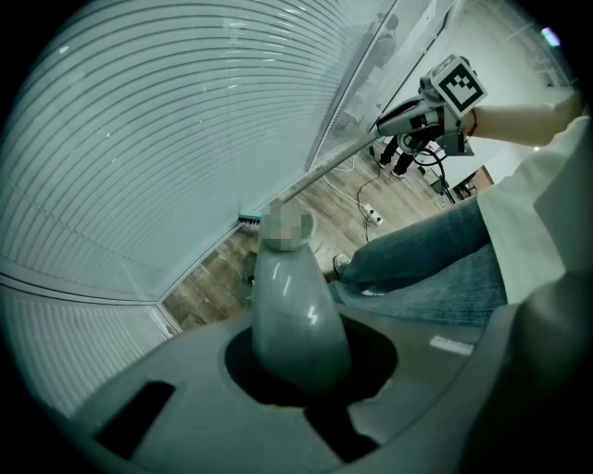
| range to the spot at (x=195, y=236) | 50 cm |
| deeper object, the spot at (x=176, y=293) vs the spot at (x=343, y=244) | the spot at (x=343, y=244) |
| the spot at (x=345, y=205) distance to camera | 104 cm |
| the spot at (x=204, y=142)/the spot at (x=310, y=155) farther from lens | the spot at (x=310, y=155) |
